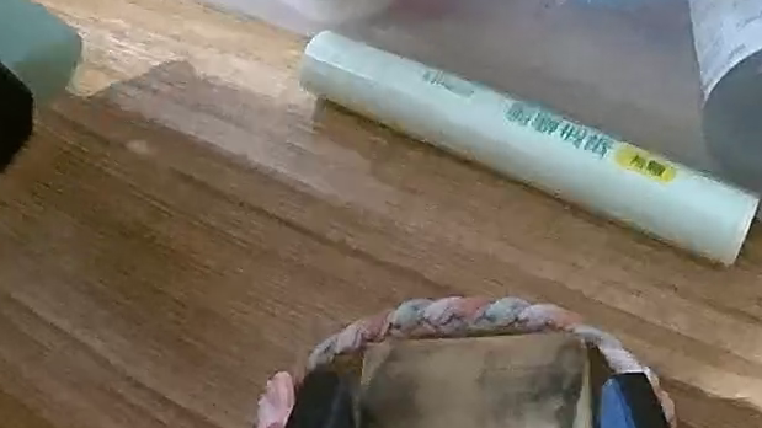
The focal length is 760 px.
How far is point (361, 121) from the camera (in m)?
0.18
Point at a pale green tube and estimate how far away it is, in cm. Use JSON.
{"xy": [705, 217], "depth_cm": 14.3}
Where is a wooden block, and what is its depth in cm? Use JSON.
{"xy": [467, 405], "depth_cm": 12.3}
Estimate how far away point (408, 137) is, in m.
0.17
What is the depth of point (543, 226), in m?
0.16
